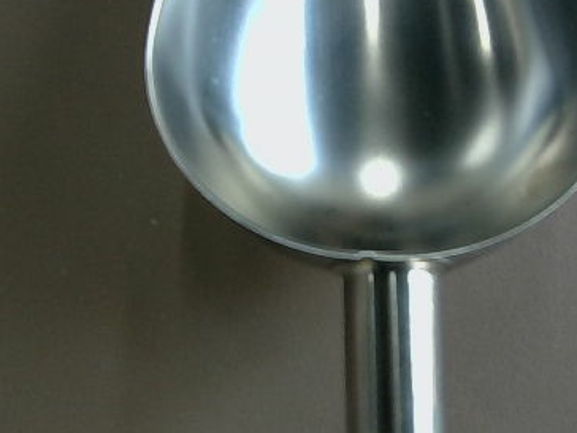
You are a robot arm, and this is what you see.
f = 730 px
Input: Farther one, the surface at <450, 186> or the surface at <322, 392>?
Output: The surface at <322, 392>.
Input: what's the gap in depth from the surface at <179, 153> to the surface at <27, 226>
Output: 7 cm.
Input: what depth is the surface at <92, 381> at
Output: 19 cm.
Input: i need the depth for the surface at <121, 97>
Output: 20 cm.
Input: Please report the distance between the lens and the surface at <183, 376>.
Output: 19 cm.
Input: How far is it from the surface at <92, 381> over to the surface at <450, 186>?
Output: 11 cm.
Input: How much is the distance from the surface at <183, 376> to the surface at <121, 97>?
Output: 7 cm.
